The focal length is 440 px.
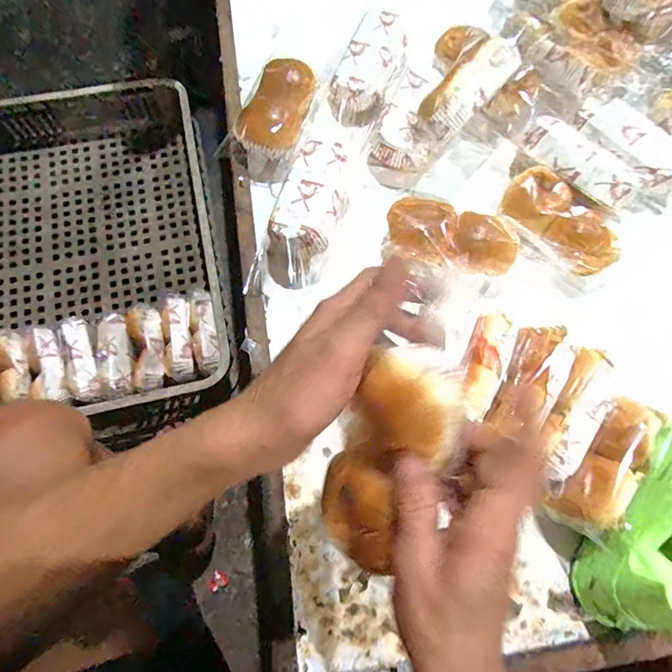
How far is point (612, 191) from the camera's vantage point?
484 millimetres

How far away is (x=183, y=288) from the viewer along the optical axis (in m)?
0.788

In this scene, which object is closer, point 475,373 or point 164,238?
point 475,373

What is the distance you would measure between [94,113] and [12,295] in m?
0.382

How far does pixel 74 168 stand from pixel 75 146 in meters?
0.044

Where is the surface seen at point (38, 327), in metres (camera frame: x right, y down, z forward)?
(-0.474, -0.013, 0.704)

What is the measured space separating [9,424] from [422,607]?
0.924 ft

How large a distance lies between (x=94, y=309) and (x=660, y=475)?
2.648ft

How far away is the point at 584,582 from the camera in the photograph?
1.280ft

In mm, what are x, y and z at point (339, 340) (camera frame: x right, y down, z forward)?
(2, 2, 213)

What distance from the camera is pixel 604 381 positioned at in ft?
1.339

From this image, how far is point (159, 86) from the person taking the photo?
2.785 feet

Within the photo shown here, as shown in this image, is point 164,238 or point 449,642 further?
point 164,238

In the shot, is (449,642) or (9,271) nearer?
(449,642)

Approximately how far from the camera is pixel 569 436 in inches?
15.53

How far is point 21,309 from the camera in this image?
0.756 m

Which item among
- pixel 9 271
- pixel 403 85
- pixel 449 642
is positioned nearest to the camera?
pixel 449 642

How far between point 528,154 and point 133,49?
743mm

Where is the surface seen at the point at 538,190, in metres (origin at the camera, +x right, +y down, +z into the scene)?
(0.226, -0.163, 0.493)

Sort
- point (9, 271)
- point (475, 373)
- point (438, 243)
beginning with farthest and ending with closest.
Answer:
1. point (9, 271)
2. point (438, 243)
3. point (475, 373)

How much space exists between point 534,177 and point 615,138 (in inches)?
4.87

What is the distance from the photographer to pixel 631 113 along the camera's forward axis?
1.712ft

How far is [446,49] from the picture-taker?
0.554 metres
